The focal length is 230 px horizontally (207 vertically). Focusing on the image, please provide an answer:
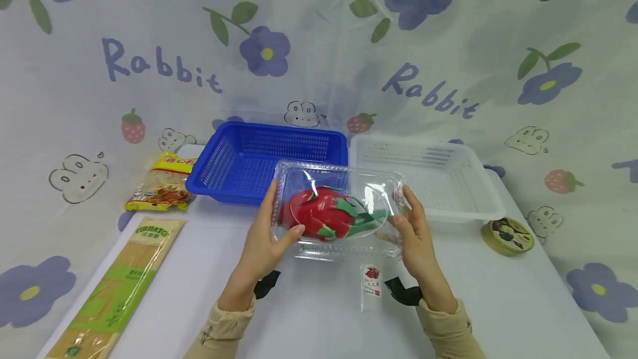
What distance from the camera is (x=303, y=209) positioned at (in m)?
0.347

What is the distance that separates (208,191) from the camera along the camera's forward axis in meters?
0.542

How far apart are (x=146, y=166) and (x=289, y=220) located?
0.475 meters

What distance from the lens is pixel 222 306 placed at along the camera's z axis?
29.8 centimetres

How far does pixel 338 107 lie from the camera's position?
58.0 centimetres

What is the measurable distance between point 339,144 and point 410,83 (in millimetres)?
228

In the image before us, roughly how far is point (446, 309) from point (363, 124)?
1.562ft

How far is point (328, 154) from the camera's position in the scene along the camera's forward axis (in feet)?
2.250

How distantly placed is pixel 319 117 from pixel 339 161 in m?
0.147

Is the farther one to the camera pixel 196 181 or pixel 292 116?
pixel 292 116

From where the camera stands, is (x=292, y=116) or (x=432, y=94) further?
(x=292, y=116)

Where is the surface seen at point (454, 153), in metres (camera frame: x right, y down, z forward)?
(0.379, -0.083, 0.673)

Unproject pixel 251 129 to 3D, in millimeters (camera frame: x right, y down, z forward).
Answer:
(-207, -154, 651)

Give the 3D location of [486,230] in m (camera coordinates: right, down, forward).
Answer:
(0.398, 0.141, 0.569)

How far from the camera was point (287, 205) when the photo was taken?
357 mm

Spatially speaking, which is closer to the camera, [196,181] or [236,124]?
[196,181]

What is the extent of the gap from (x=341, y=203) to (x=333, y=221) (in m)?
0.035

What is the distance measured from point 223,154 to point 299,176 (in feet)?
1.094

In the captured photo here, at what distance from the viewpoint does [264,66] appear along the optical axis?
50.7 centimetres

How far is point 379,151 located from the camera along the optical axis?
68.4 centimetres

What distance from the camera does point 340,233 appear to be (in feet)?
1.198
